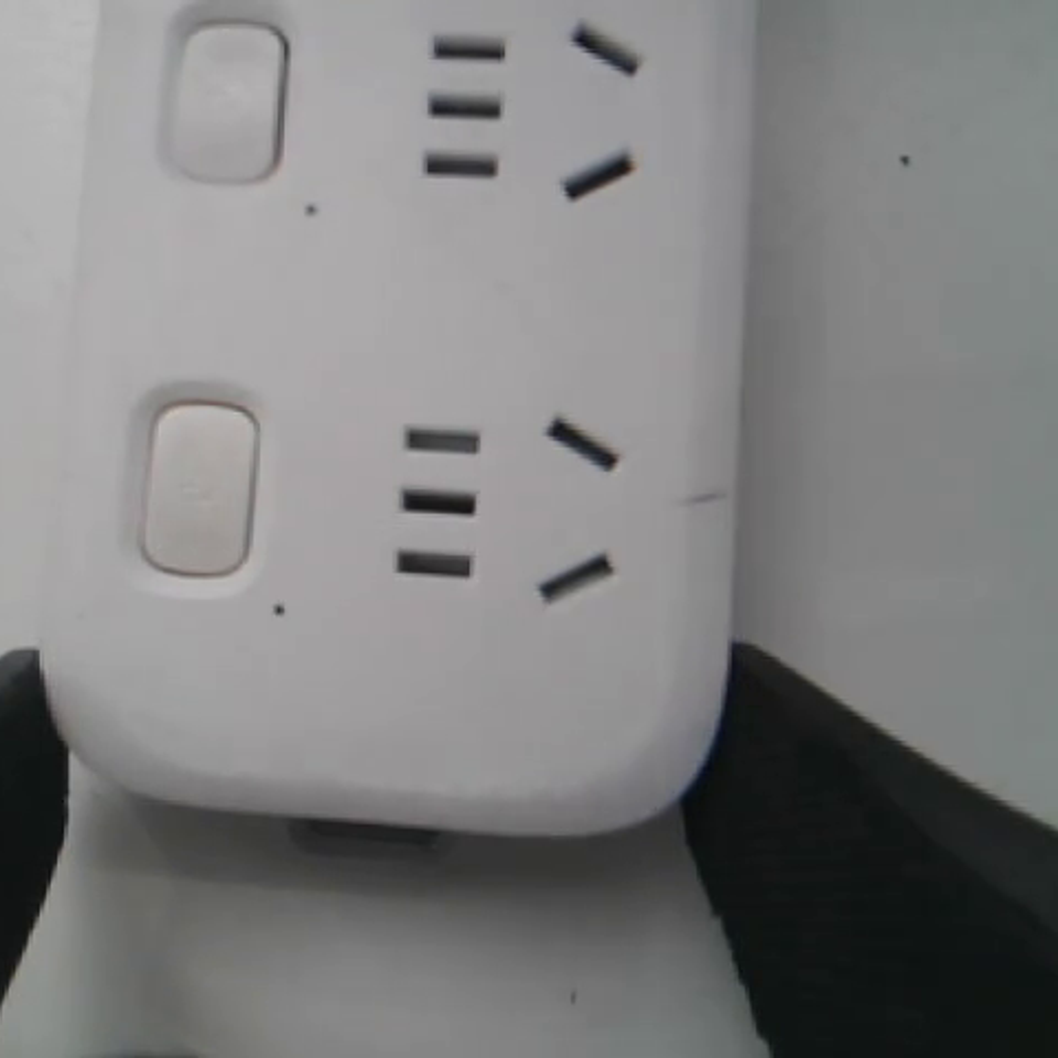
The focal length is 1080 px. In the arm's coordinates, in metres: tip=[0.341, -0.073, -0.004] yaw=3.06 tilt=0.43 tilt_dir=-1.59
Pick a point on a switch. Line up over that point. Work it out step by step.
Switch: pixel (225, 122)
Spot straight below the gripper: (385, 769)
Error right in the image ≈ -0.018 m
Error up in the image ≈ 0.070 m
Image right, in the arm's axes = (cos(yaw), sin(yaw)) = (cos(3.06), sin(3.06)) = (-0.997, 0.082)
Image up, in the arm's axes = (-sin(yaw), cos(yaw)) = (-0.082, -0.997)
Move = error right × image right + error up × image up = -0.018 × (-0.997, 0.082) + 0.070 × (-0.082, -0.997) = (0.012, -0.071) m
New position = tip + move = (0.341, -0.073) + (0.012, -0.071) = (0.353, -0.144) m
Length of the move = √(0.012² + (-0.071)²) = 0.072 m
Lined up before moving (within 0.02 m)? 0.072 ≥ 0.02, so no
